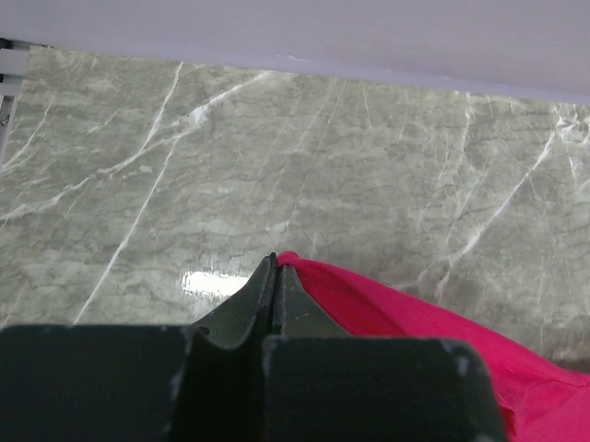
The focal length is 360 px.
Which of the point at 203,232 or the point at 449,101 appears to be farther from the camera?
the point at 449,101

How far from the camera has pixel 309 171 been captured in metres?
0.266

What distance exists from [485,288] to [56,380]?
10.97 inches

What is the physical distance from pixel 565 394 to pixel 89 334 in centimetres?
29.6

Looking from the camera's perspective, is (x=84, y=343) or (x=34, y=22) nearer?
(x=84, y=343)

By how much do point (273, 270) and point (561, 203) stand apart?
0.844ft

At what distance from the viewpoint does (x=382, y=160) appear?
270 millimetres

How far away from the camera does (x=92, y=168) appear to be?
0.259m

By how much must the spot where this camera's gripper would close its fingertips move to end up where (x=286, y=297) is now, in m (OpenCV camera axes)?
(0.004, 0.003, -0.051)

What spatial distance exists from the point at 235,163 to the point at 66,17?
0.546 feet

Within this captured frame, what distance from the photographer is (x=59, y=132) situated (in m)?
0.262

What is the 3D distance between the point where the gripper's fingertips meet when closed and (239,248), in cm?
11.0

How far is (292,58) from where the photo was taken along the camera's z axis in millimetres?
276

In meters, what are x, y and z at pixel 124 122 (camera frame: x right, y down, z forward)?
(-0.125, -0.075, 0.265)

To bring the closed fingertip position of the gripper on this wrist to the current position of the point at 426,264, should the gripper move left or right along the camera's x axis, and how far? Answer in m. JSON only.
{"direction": "right", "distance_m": 0.101}

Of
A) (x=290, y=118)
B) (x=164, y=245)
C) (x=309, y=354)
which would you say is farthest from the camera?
(x=290, y=118)

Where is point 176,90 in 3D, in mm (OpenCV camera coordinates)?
(-89, -100, 271)

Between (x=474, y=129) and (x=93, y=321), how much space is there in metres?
0.310

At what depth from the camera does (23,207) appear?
9.91 inches

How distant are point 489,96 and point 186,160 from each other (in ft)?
0.788

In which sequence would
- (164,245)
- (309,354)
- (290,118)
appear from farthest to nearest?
(290,118) → (164,245) → (309,354)

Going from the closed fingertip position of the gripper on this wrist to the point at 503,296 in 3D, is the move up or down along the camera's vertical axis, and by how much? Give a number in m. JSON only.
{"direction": "down", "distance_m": 0.035}

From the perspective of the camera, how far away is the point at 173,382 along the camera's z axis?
33 millimetres

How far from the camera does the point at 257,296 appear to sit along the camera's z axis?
100 millimetres

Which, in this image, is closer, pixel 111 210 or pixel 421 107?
pixel 111 210

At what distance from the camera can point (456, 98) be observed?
0.921 feet

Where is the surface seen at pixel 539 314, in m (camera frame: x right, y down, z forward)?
(0.177, 0.065, 0.256)
